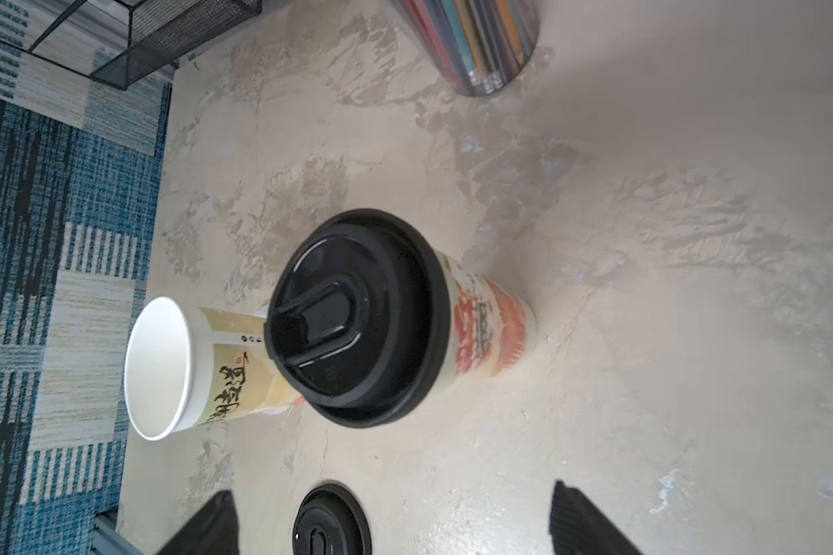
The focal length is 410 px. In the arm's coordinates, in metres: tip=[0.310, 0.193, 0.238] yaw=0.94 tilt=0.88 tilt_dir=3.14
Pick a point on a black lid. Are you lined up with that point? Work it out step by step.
Black lid: at (330, 530)
Going straight down, the gripper lands at: (594, 431)
Error right in the image ~ -0.220 m
Error up in the image ~ -0.094 m
Image right, in the arm's axes = (cos(yaw), sin(yaw)) = (cos(0.94), sin(0.94)) = (0.590, 0.808)
Image up, in the arm's axes = (-sin(yaw), cos(yaw)) = (-0.808, 0.590)
Move = error right * image right + error up * image up = -0.220 * (0.590, 0.808) + (-0.094) * (-0.808, 0.590) = (-0.054, -0.233) m
Goal = tip + move = (0.310, 0.193) + (-0.054, -0.233) = (0.256, -0.040) m
Length of the move = sqrt((-0.054)**2 + (-0.233)**2) = 0.239 m
Lined up (within 0.02 m)? 0.239 >= 0.02, so no
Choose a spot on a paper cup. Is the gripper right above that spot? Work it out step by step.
Paper cup: at (200, 370)
Going straight down, the gripper lands at: (594, 431)
Error right in the image ~ -0.196 m
Error up in the image ~ 0.034 m
Image right, in the arm's axes = (cos(yaw), sin(yaw)) = (cos(0.94), sin(0.94)) = (0.590, 0.808)
Image up, in the arm's axes = (-sin(yaw), cos(yaw)) = (-0.808, 0.590)
Move = error right * image right + error up * image up = -0.196 * (0.590, 0.808) + 0.034 * (-0.808, 0.590) = (-0.143, -0.138) m
Goal = tip + move = (0.310, 0.193) + (-0.143, -0.138) = (0.167, 0.055) m
Length of the move = sqrt((-0.143)**2 + (-0.138)**2) = 0.199 m
Lined up (within 0.02 m)? 0.199 >= 0.02, so no
